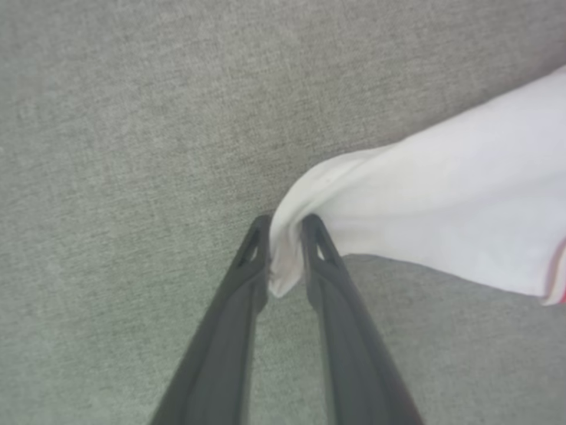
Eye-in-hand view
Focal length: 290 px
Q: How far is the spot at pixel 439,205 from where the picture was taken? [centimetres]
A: 9.8
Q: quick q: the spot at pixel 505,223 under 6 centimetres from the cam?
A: No
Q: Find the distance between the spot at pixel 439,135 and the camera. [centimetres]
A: 9.4
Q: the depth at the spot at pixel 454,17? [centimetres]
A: 9.9
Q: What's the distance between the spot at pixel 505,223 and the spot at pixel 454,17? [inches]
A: 3.1
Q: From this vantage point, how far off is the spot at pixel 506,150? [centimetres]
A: 9.2
